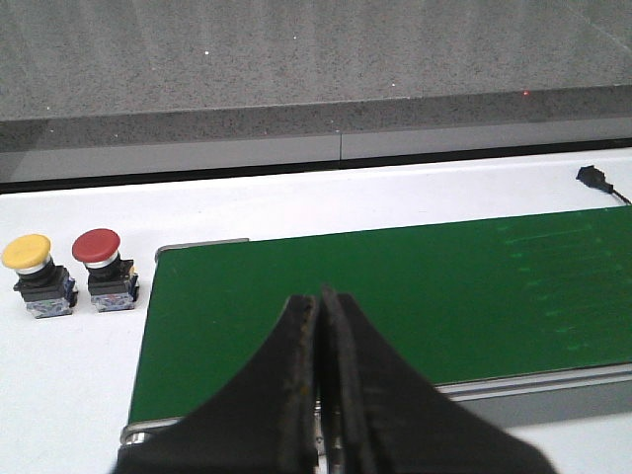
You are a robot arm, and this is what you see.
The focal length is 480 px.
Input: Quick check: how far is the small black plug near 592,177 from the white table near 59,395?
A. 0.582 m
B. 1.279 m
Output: A
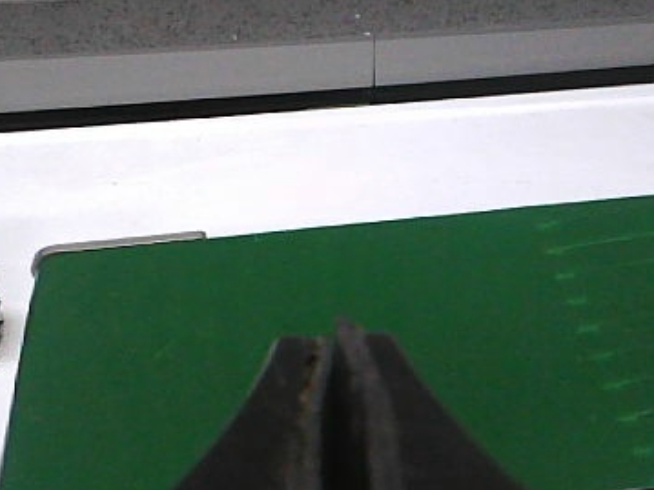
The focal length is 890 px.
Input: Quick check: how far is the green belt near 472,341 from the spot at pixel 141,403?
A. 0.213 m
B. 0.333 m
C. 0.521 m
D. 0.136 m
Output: D
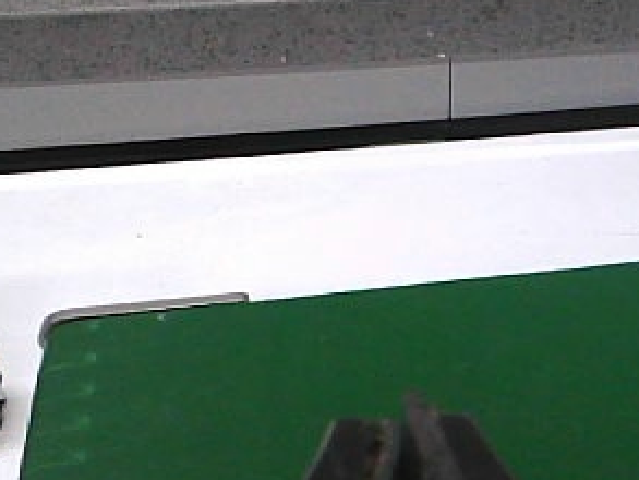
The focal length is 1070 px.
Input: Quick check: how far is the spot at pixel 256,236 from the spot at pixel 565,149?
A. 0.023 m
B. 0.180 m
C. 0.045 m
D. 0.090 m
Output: B
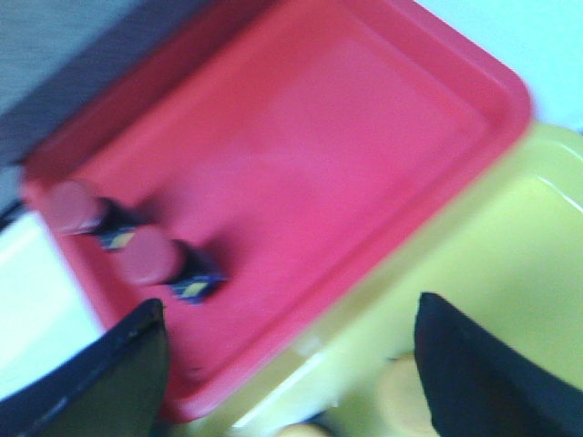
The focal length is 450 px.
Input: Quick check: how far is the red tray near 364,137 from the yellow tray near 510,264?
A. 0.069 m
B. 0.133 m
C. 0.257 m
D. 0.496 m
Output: B
